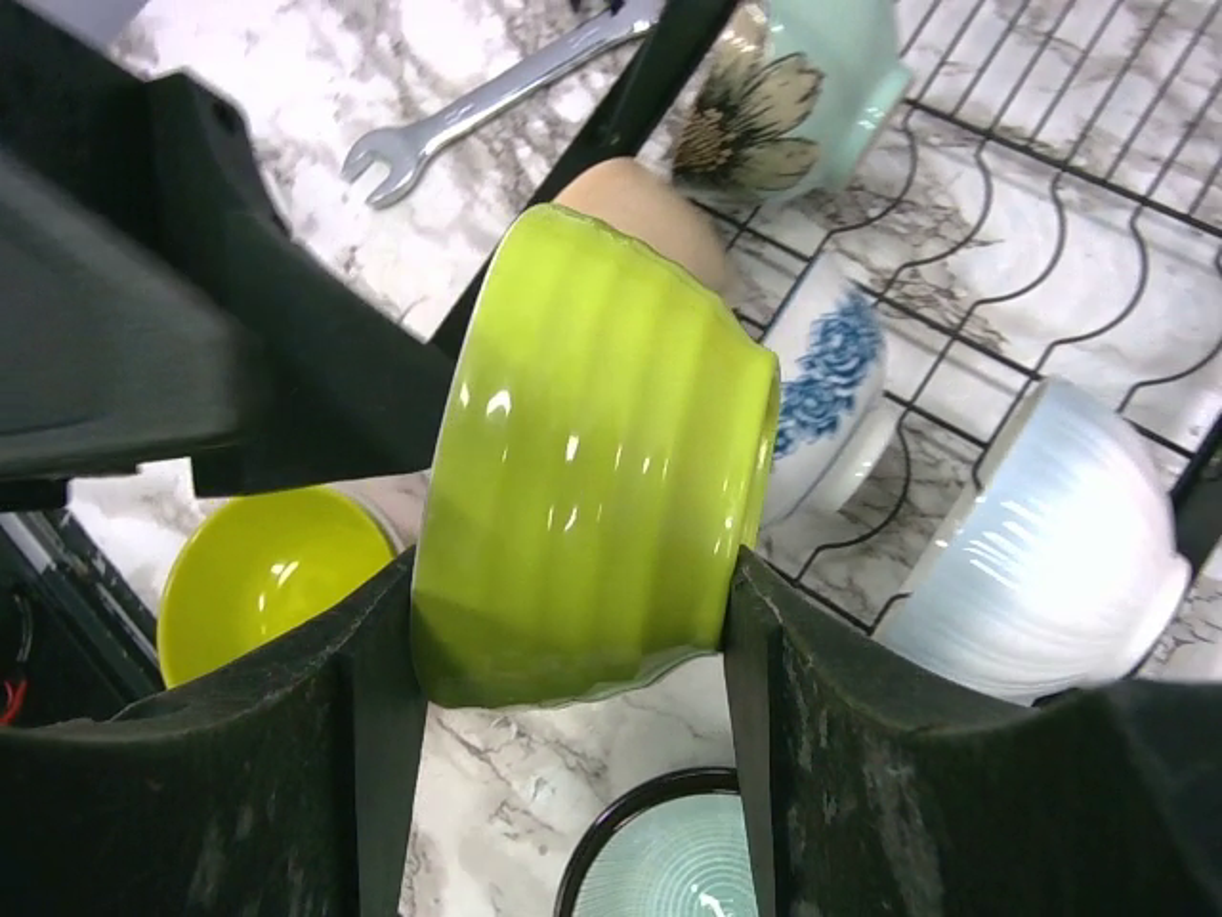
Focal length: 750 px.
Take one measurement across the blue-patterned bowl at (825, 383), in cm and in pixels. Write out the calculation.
Actual size ≈ 8.9 cm
Edges: (829, 256), (829, 512)
Size in the image = 512 − 256 = 256 px
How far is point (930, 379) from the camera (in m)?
0.342
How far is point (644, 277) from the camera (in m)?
0.129
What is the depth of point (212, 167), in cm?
16.7
